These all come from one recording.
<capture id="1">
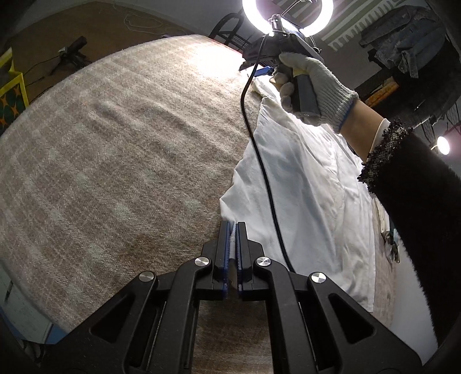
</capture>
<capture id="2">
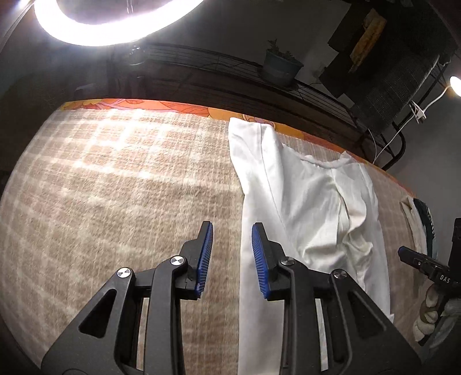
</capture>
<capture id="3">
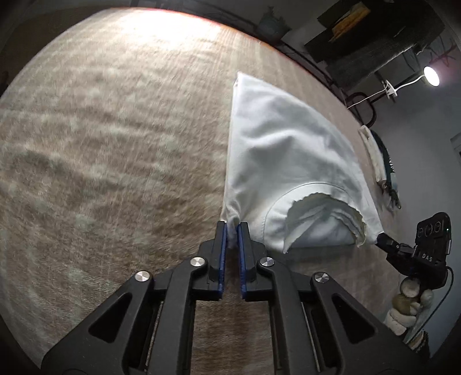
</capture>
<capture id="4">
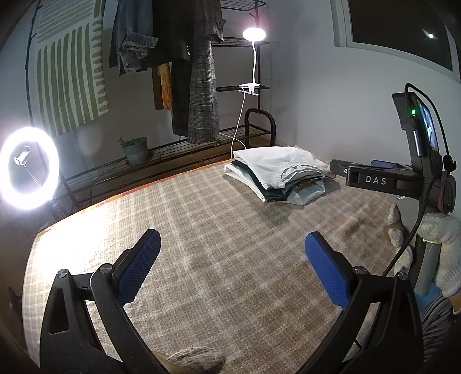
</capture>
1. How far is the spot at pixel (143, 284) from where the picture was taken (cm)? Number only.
24.9
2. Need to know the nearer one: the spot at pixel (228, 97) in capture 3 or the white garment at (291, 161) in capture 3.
white garment at (291, 161) in capture 3
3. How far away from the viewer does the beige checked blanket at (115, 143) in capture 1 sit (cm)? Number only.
12.4
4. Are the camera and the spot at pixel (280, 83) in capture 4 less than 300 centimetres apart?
Yes
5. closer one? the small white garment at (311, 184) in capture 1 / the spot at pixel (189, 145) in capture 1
spot at pixel (189, 145) in capture 1
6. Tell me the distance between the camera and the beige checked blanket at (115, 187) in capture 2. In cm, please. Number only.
14.9
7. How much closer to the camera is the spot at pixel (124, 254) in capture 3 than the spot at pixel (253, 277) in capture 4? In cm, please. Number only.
17.3
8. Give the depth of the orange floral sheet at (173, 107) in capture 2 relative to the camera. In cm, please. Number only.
23.1
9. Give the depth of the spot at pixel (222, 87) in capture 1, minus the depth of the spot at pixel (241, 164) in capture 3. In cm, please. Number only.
9.3
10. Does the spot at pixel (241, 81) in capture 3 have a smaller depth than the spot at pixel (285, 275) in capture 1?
No
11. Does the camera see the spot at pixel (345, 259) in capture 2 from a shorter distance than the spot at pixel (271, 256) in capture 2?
No
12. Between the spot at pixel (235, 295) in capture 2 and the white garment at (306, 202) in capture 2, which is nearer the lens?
spot at pixel (235, 295) in capture 2
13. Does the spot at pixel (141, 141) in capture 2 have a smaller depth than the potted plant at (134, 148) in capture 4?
Yes
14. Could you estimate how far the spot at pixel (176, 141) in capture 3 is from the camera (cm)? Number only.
14.5
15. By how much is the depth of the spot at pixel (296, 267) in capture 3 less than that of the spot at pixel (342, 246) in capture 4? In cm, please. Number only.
13.7
